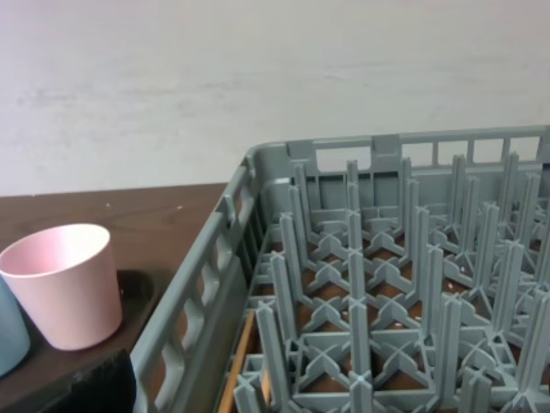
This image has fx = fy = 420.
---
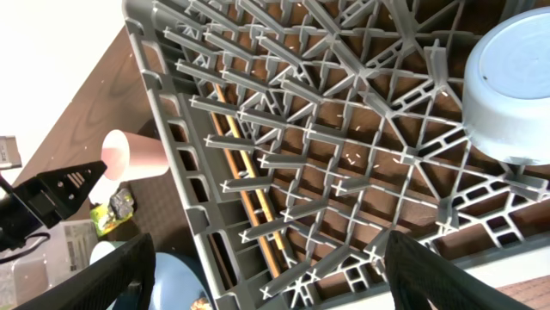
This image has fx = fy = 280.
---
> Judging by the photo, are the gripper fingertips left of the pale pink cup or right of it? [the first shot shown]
right
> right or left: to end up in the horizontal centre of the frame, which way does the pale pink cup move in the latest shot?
right
